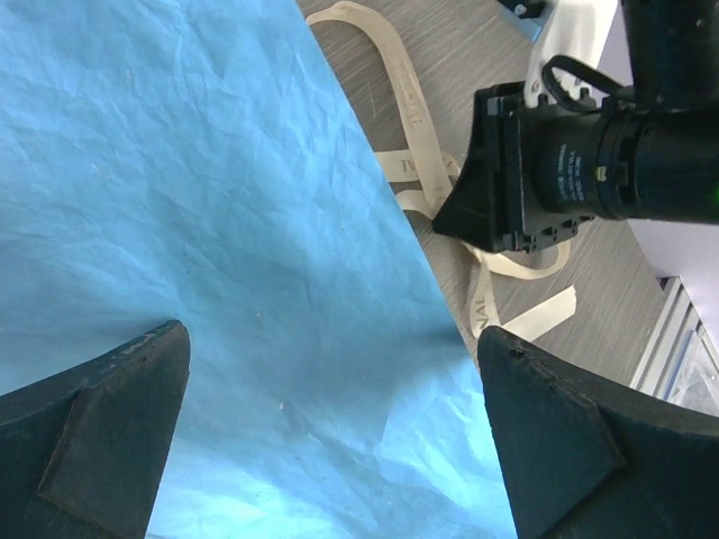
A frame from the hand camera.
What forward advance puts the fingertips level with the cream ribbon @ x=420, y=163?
About 22.6 cm
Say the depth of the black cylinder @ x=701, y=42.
About 17.9 cm
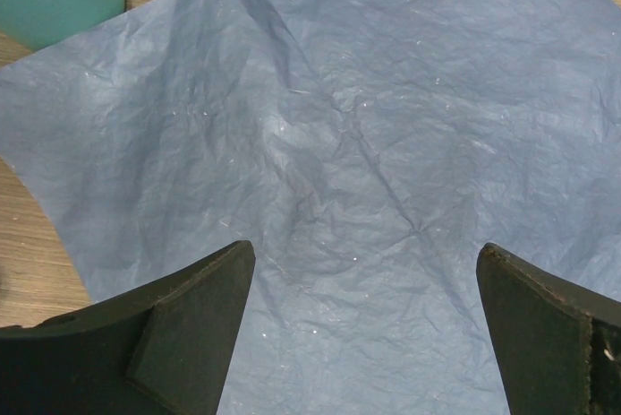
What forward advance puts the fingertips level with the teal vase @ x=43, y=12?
About 20.6 cm
